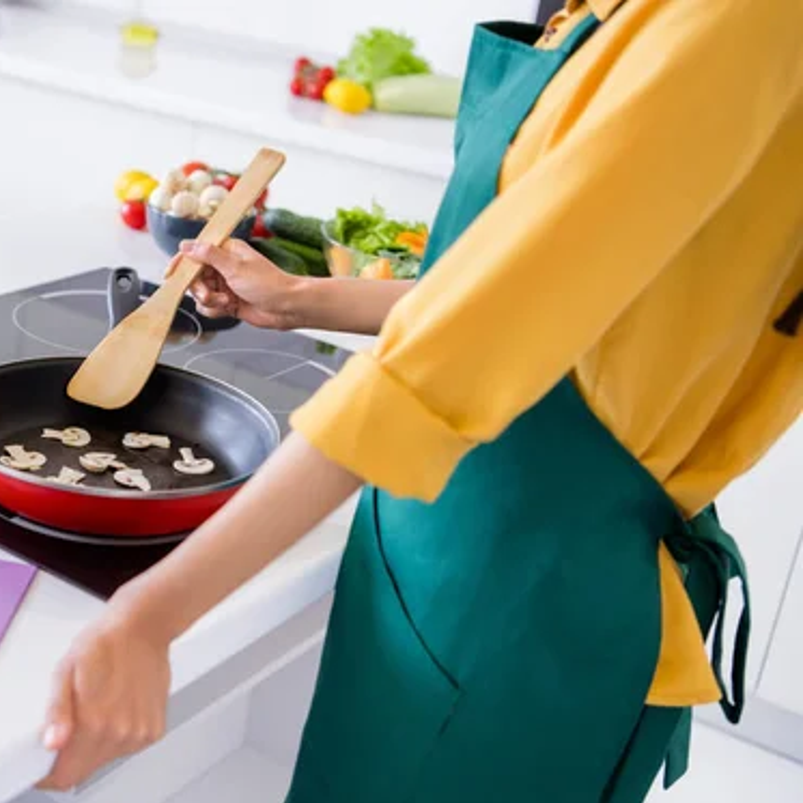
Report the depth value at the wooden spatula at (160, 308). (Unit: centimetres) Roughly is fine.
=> Estimated at 172 cm.
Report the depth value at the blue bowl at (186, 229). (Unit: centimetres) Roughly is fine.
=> Estimated at 218 cm.
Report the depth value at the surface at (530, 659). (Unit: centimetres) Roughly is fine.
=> Estimated at 145 cm.
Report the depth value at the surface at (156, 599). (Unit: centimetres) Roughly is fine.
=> Estimated at 130 cm.
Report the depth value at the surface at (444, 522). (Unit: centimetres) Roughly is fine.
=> Estimated at 145 cm.
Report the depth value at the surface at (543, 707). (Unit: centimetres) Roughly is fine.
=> Estimated at 146 cm.
